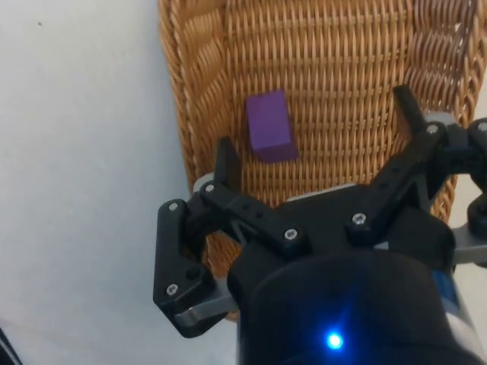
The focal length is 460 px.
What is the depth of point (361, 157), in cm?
37.1
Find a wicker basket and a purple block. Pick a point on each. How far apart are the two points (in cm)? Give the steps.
Wicker basket: at (337, 55), depth ~ 32.8 cm
Purple block: at (272, 144), depth ~ 33.9 cm
Offset in the image plane ~ 7.6 cm
Depth offset = 33.9 - 32.8 = 1.1 cm
Straight-line distance = sqrt(offset in the image plane**2 + depth offset**2) = sqrt(7.6**2 + 1.1**2) = 7.7 cm
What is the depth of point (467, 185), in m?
0.397
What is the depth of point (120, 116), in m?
0.381
